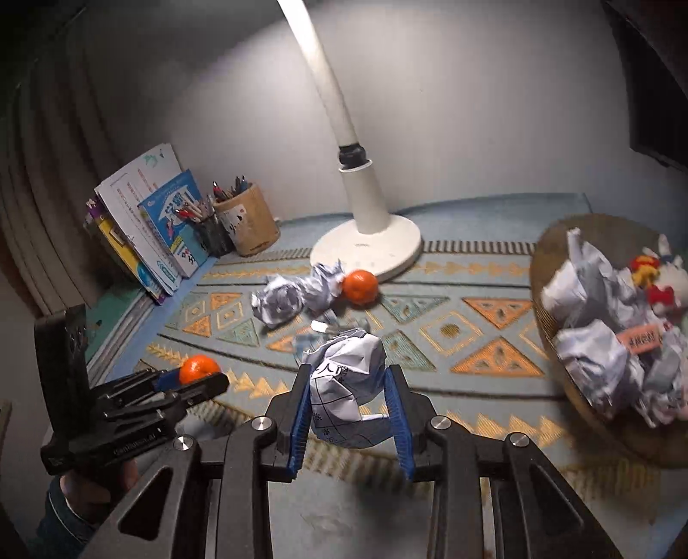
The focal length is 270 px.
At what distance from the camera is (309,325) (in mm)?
305

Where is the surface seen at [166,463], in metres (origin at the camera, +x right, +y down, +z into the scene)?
(-0.050, 0.044, 0.051)

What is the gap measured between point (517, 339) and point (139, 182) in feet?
2.26

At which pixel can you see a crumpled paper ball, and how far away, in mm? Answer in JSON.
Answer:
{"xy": [346, 383], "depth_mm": 118}

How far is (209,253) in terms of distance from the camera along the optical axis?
570 mm

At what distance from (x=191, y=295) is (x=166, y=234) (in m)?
0.15

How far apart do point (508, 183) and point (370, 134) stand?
21.9 cm

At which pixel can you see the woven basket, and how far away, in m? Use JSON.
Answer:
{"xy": [559, 370], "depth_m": 0.120}

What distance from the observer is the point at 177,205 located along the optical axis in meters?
0.46

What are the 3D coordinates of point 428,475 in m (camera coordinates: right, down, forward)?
(0.023, 0.049, 0.062)

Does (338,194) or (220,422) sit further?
(338,194)

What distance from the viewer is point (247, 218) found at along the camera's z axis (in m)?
0.43

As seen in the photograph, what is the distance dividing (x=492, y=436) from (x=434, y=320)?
0.423ft

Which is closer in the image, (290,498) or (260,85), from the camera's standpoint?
(290,498)

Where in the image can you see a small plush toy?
[654,280]

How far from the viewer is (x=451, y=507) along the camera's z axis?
0.04m

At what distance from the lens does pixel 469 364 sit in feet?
0.69

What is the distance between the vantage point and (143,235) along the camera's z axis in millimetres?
419

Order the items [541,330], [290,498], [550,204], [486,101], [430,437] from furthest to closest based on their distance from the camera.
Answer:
1. [550,204]
2. [486,101]
3. [290,498]
4. [541,330]
5. [430,437]

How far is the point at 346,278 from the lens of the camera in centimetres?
28.9
